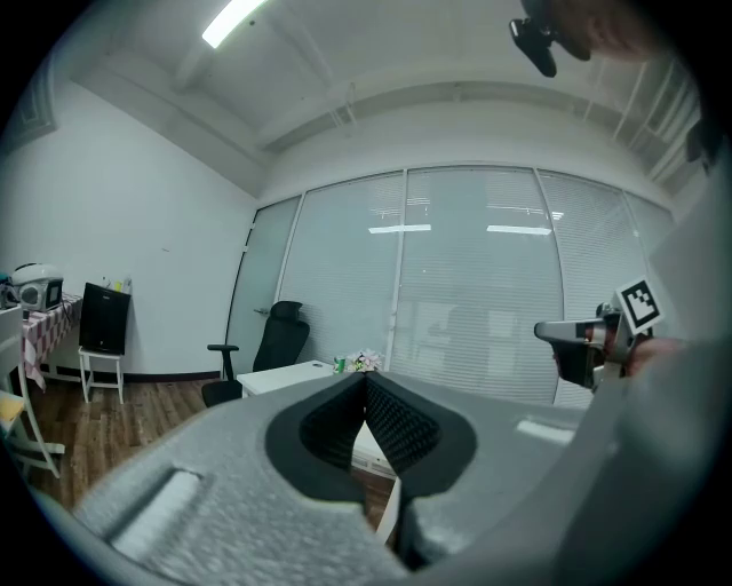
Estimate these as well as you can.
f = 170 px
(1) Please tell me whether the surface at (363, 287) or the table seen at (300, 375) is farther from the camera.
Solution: The surface at (363, 287).
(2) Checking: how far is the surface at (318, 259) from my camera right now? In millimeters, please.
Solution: Approx. 1454 mm.
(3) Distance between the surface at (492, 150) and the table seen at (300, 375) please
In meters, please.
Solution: Approx. 2.206 m.
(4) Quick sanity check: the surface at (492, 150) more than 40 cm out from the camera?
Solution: Yes.
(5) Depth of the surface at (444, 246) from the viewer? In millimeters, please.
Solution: Approx. 1082 mm.
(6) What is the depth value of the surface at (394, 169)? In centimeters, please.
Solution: Approx. 133.1 cm.
